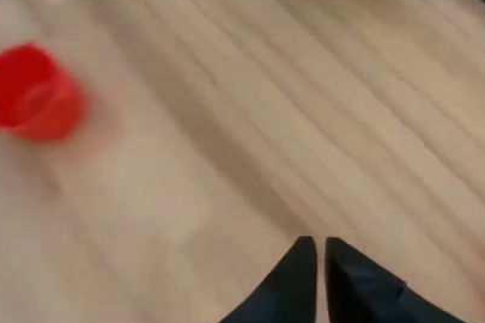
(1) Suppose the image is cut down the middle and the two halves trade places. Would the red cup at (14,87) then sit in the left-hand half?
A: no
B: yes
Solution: A
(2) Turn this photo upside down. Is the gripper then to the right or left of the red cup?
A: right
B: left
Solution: B
